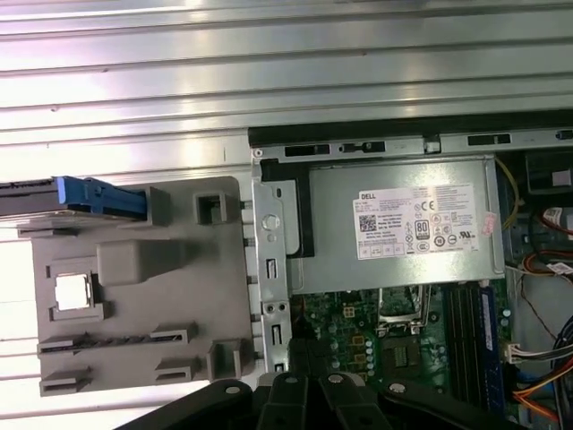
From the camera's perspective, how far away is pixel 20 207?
0.718 feet

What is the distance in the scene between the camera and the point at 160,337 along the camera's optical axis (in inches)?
13.79

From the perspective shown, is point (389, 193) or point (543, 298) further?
point (543, 298)

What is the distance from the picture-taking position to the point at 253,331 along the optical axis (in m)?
0.371

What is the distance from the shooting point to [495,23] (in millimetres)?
392

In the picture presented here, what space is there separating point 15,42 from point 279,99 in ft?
0.956

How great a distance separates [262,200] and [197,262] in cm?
18.6

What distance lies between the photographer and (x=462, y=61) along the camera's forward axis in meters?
0.389

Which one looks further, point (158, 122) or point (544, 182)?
point (158, 122)

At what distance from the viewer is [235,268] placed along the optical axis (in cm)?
36.8

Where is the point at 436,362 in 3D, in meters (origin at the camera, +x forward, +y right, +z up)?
(0.358, 0.154, -0.144)

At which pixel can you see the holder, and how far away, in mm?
(142, 277), 233 mm

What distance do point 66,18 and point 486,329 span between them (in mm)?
544

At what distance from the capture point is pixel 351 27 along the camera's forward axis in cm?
38.8

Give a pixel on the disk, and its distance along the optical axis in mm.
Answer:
(63, 197), 209 mm

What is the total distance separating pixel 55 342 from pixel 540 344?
0.493 m

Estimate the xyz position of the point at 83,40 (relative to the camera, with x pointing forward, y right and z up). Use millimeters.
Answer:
(380, -218, 195)

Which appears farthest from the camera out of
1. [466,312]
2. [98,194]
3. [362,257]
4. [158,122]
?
[158,122]

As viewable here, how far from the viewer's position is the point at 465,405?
0.342 feet
